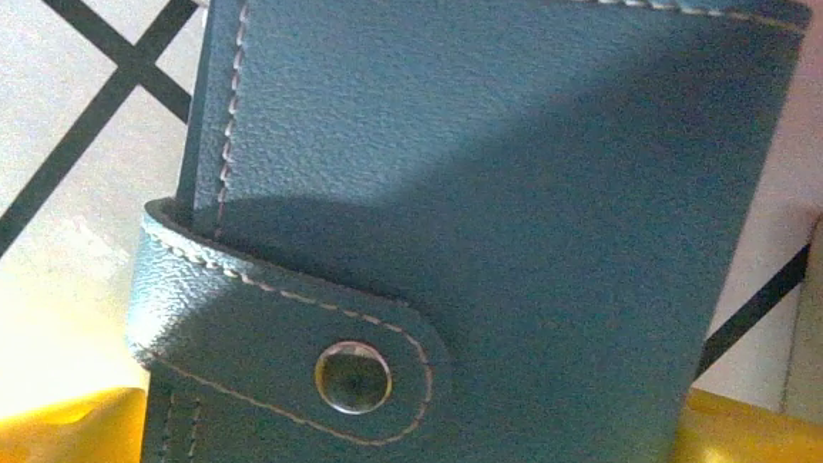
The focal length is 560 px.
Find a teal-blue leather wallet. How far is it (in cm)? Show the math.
Location: (481, 171)
Edge pixels: (143, 226), (716, 303)
Span in pixels = √((716 − 143)² + (303 − 226)²) = 578 px
Real span ≈ 6.6 cm
Depth = focal length × real span / span in pixels = 560 × 6.6 / 578 = 6.4 cm
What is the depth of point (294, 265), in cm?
6.5
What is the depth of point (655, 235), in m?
0.060
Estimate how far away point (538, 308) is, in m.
0.062
